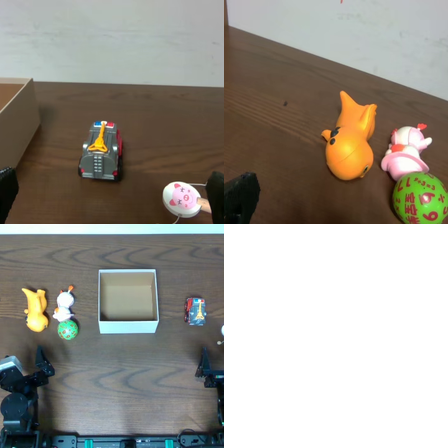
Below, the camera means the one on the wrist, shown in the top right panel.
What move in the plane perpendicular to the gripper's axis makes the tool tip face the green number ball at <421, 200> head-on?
I'd say 7.8 centimetres right and 11.1 centimetres down.

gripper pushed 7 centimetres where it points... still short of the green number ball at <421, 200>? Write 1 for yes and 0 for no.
1

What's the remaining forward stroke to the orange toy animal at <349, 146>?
14.0 centimetres forward.

